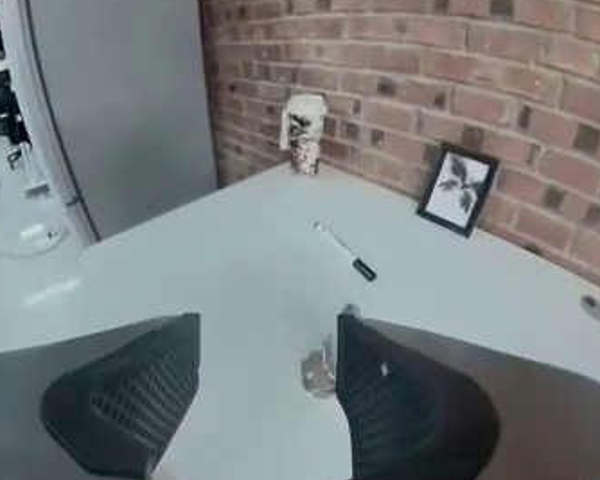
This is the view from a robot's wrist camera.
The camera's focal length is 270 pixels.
Measured from the camera, the pen located at [351, 256] is 426mm away.
Along the camera's viewing axis, the spot at [392, 317] is 358mm out.
From the pen located at [351, 256] to the spot at [36, 81] it is 782mm.
Measured from the camera, the spot at [36, 81] is 385mm away.
Comparing how far the spot at [444, 299] and the spot at [261, 425] are from the camera, the nearer is the spot at [261, 425].
